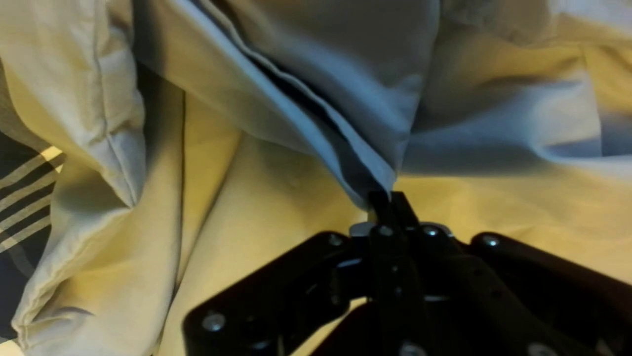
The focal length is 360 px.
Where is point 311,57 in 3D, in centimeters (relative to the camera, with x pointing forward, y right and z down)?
(14.4, -0.3, -4.9)

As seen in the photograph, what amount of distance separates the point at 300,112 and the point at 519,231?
143 millimetres

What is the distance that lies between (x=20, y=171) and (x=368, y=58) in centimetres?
19.9

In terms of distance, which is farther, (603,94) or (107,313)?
(107,313)

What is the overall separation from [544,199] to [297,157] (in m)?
0.122

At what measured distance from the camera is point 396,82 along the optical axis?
0.155 meters

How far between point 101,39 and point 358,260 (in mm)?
102

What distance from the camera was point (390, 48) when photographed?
14.8 centimetres

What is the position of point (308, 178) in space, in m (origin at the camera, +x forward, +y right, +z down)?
(0.186, -0.005, -0.001)

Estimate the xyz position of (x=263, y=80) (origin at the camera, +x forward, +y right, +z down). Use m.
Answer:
(0.142, -0.022, -0.039)

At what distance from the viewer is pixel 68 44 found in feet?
0.333

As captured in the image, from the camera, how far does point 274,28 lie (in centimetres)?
13.8

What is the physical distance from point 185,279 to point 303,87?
0.135m

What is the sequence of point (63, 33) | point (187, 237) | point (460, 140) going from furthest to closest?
point (187, 237) > point (460, 140) > point (63, 33)

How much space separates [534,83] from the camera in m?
0.156

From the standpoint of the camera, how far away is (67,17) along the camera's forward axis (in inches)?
3.84

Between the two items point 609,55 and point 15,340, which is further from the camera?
point 15,340

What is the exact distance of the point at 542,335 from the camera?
72mm

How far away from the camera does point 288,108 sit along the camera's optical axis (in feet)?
0.478

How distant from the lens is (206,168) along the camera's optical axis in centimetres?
19.7

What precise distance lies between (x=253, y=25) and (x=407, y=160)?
94mm

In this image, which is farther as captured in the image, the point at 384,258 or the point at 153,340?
the point at 153,340

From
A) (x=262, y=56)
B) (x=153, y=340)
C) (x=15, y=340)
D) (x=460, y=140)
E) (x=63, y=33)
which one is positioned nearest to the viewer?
(x=63, y=33)
